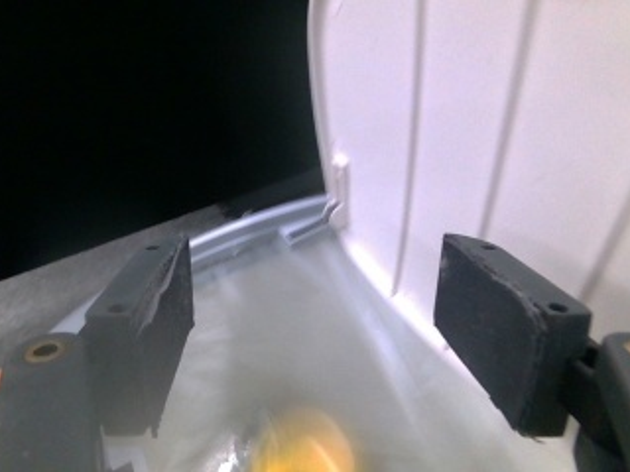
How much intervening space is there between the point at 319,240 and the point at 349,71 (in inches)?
3.30

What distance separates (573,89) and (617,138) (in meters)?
0.015

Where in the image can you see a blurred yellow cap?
[300,445]

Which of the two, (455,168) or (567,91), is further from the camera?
(455,168)

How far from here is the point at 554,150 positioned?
11.4 centimetres

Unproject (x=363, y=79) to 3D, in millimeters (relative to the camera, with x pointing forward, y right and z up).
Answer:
(160, 17, 58)

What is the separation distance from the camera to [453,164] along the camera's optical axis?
0.143 metres

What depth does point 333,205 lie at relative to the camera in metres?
0.206

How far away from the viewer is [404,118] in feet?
0.497

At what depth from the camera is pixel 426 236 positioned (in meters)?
0.170

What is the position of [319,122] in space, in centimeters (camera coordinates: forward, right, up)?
(19.1, 0.2, 5.0)

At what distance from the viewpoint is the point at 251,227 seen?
7.82 inches

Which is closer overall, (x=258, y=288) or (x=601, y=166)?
(x=601, y=166)

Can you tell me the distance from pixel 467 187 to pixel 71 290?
1.570 meters

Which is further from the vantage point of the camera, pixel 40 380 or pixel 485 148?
pixel 485 148

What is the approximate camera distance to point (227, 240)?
7.70 inches

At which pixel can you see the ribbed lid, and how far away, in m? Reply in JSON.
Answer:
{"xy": [530, 126], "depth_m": 0.116}

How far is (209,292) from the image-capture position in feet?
0.660

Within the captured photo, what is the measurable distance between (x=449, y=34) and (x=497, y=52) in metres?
0.015
